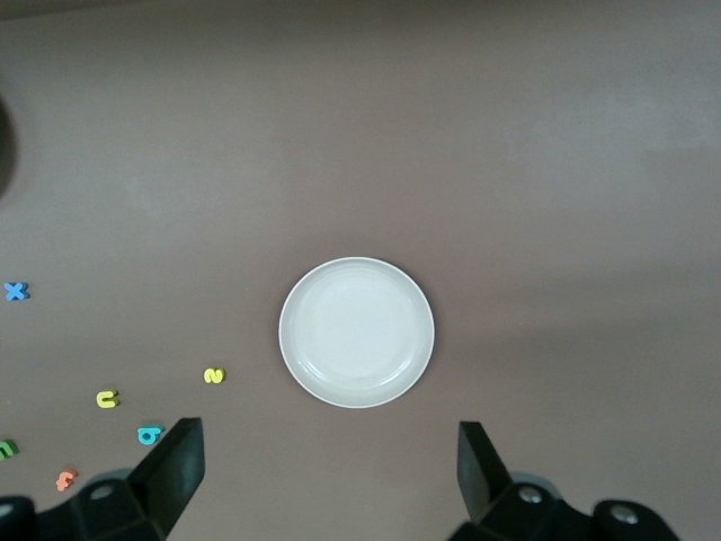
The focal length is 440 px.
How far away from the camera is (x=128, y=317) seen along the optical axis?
0.58 m

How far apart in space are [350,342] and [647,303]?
0.39 m

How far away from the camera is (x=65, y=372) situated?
0.60 m

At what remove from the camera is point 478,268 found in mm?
563

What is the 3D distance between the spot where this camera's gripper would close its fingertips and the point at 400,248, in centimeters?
41.4

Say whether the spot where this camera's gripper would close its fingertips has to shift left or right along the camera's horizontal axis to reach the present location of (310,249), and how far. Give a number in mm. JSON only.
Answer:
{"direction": "left", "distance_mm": 58}

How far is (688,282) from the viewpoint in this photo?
55.7cm

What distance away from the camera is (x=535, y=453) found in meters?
0.59

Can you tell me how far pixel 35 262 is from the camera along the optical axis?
0.58 metres

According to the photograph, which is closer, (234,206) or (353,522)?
(234,206)

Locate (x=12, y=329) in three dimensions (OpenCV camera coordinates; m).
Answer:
(-0.480, 0.079, 0.591)

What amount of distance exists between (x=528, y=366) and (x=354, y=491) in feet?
0.97

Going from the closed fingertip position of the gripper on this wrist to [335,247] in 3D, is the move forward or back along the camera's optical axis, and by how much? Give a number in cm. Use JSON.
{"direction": "forward", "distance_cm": 40.2}

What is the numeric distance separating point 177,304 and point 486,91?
1.584 ft

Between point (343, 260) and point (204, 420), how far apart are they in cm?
29.9

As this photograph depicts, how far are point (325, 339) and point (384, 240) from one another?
0.15m

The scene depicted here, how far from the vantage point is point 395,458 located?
1.963 feet

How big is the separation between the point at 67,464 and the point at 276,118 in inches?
22.25

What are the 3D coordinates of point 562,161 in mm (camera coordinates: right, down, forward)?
(250, -139, 544)

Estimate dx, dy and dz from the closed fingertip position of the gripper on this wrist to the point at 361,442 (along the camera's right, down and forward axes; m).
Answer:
(0.008, 0.174, 0.434)

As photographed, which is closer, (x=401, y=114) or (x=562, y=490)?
(x=401, y=114)

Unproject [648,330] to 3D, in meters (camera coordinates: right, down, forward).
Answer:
(0.373, 0.077, 0.566)

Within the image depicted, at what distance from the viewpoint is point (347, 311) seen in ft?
1.88

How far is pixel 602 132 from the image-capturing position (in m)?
0.54
